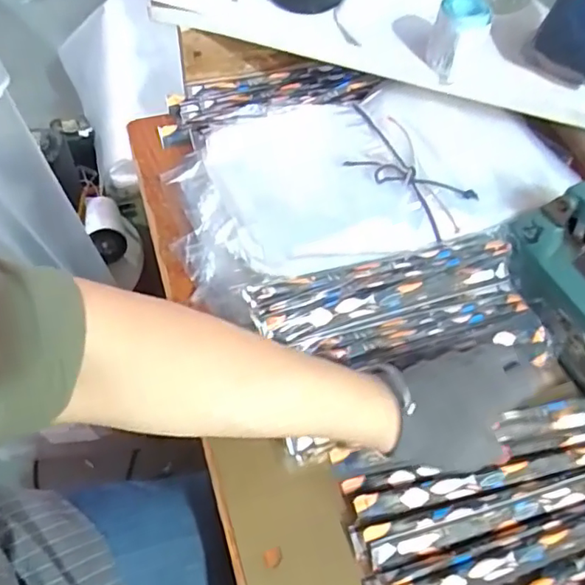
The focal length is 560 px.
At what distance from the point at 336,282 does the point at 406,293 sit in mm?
63

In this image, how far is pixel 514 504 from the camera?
0.42m

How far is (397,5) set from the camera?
1.904 ft

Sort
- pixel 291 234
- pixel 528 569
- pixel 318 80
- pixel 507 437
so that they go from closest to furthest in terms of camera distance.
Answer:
pixel 528 569
pixel 507 437
pixel 291 234
pixel 318 80

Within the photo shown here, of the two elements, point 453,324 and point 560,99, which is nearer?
point 453,324

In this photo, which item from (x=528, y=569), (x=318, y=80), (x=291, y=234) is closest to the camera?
(x=528, y=569)

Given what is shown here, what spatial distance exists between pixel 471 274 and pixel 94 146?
2.691ft

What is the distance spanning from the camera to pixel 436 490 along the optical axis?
16.87 inches

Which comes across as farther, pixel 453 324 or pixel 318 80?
pixel 318 80

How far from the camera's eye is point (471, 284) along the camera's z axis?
492mm

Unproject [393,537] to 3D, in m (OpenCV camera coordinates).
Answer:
(0.073, 0.178, 0.406)

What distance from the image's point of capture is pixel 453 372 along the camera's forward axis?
1.335 feet

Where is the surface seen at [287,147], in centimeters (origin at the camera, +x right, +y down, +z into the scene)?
(-0.5, -13.9, 53.6)

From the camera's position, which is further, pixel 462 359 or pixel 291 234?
pixel 291 234

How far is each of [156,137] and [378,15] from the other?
0.885 feet

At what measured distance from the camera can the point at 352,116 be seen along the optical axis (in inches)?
22.22

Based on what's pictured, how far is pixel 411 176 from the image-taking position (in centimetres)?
51.9

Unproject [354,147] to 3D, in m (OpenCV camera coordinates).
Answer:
(0.060, -0.140, 0.538)

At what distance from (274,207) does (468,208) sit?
0.590ft

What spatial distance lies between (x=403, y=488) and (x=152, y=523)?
0.21 meters

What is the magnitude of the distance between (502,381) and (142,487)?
33.3 cm

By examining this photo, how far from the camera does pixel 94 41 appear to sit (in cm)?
118.5

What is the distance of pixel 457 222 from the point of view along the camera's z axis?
515mm
